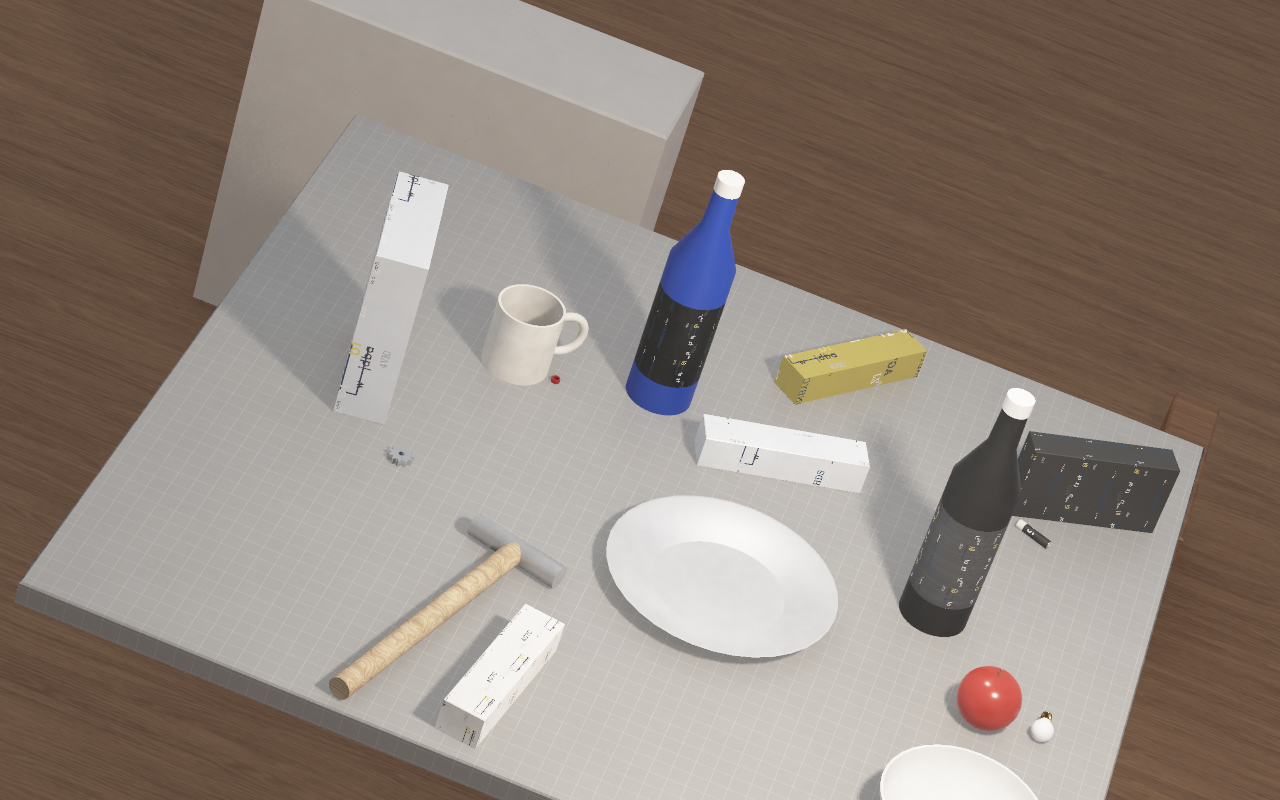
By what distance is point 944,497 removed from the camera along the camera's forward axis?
3.953 metres

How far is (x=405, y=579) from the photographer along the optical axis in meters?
3.870

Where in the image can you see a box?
(850, 366)

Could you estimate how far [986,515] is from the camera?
3.925 metres

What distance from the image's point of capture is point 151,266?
5.639 m

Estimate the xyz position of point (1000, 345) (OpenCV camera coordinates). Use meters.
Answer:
(0.579, -0.088, 6.068)

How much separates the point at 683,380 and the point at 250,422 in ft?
1.626

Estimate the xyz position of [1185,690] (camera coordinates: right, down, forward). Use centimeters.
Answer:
(79.3, 42.2, 549.4)

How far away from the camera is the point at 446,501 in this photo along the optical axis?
3.987m

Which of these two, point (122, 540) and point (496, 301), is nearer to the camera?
point (122, 540)

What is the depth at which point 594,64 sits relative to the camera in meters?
5.328

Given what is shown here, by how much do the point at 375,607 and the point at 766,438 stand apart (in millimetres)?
551

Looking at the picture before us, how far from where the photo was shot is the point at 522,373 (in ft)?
13.681

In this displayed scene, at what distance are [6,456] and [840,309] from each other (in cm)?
135.3

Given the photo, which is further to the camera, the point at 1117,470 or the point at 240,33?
the point at 240,33

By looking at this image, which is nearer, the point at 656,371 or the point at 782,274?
the point at 656,371

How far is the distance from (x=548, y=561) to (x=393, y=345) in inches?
11.52

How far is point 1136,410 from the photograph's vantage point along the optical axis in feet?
19.767

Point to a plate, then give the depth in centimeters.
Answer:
[722,576], 400.3 centimeters
